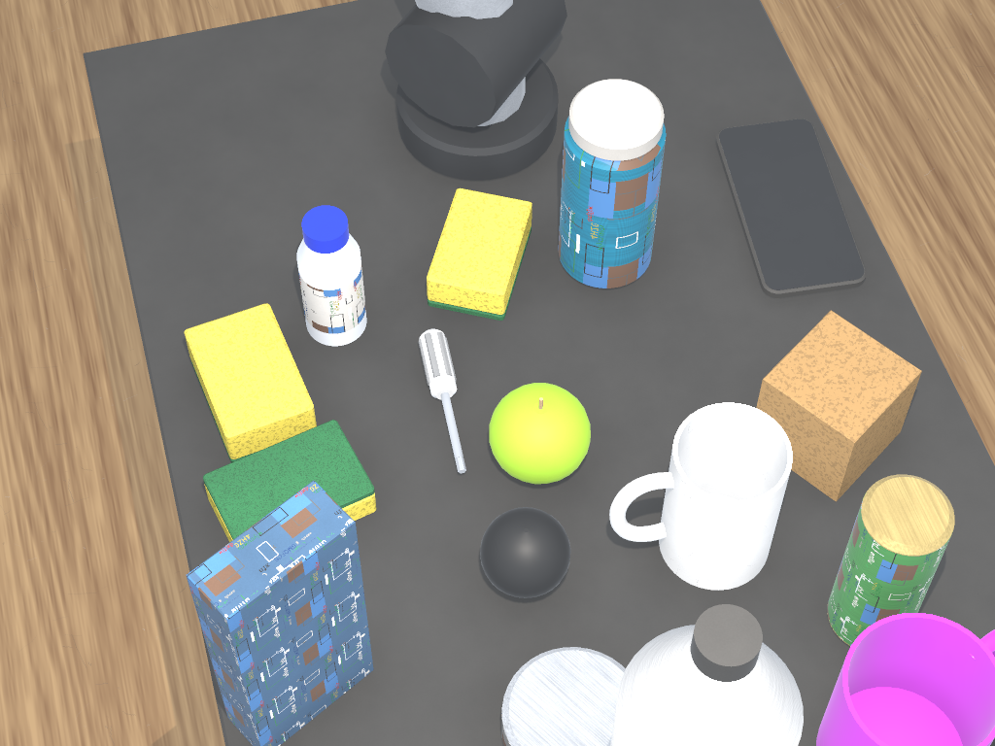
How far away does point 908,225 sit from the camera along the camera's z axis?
218.4cm

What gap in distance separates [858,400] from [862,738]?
23.5cm

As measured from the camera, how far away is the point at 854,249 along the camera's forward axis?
50.97 inches

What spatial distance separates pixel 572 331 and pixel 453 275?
9.2 cm

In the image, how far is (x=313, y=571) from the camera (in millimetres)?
968

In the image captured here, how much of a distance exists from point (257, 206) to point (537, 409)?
0.301 m

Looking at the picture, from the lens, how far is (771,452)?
1.113 meters

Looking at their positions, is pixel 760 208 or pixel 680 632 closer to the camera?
pixel 680 632

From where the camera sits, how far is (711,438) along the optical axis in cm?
112.8

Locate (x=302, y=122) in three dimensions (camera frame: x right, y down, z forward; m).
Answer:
(-0.147, -0.189, 1.371)

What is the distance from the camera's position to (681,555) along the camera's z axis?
1.133 metres

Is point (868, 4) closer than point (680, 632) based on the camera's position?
No

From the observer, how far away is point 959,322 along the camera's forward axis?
6.902ft

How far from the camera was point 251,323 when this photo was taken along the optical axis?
1220mm

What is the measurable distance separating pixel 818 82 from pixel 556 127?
3.405 ft

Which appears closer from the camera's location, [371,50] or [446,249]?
[446,249]

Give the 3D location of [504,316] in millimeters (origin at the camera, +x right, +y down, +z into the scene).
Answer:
(5, -40, 1267)
